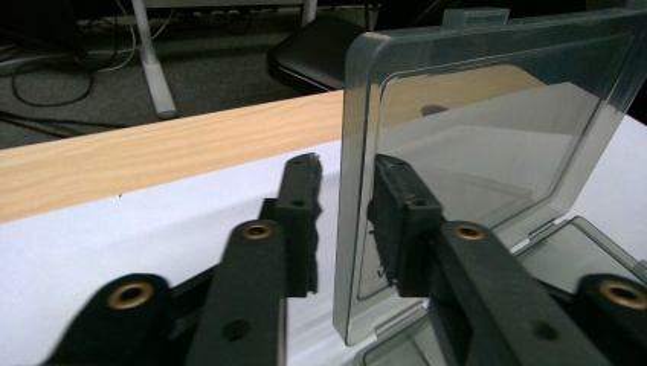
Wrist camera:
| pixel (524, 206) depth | 23 centimeters. |
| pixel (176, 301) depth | 7 centimeters. |
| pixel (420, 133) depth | 14 centimeters. |
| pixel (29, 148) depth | 27 centimeters. |
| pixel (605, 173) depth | 35 centimeters. |
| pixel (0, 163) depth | 26 centimeters. |
